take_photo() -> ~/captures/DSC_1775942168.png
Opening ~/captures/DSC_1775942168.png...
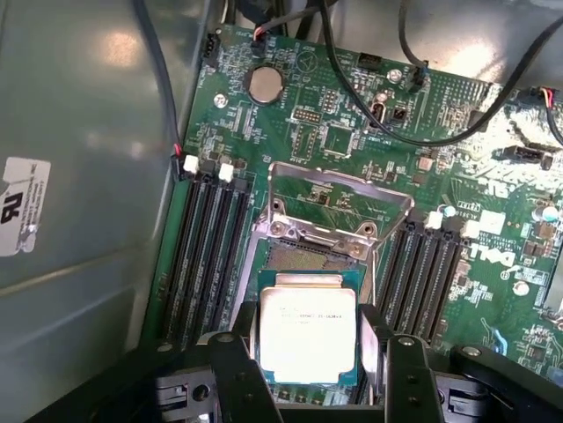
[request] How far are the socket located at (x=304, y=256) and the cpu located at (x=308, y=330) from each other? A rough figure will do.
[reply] 68 mm.
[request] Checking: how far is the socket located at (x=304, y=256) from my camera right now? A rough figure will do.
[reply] 204 mm.
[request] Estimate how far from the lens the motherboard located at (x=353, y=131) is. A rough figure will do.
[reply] 202 mm.
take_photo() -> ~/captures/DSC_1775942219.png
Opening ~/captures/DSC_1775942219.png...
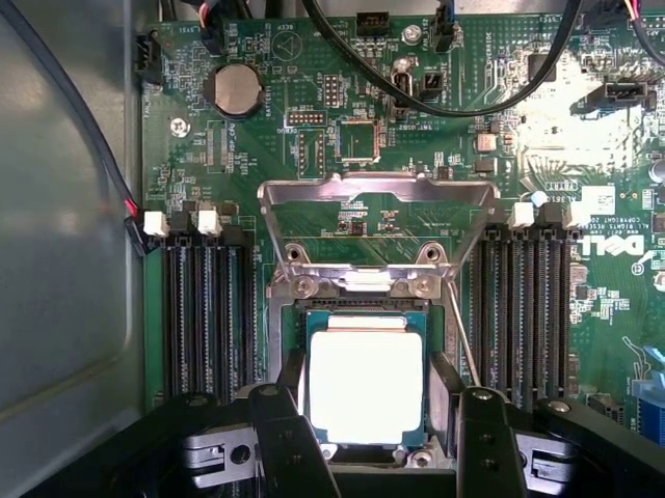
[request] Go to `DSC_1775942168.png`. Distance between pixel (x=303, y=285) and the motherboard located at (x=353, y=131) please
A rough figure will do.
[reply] 102 mm.
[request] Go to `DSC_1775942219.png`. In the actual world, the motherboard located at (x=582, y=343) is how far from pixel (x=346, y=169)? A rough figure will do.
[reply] 120 mm.
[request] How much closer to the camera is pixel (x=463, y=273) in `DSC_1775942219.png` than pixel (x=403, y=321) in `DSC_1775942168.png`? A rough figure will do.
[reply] 38 mm.
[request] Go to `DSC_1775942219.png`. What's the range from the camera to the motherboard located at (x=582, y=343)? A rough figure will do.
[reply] 166 mm.
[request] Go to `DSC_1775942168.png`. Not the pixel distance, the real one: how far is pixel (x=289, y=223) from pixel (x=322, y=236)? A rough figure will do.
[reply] 20 mm.
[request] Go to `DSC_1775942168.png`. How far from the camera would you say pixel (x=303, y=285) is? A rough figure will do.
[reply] 147 mm.
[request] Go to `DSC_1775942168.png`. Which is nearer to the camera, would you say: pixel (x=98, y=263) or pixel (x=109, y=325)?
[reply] Pixel (x=98, y=263).
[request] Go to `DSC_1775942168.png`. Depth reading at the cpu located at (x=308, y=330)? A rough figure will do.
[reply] 140 mm.
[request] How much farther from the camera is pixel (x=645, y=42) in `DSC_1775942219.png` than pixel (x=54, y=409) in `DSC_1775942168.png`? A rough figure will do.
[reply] 76 mm.
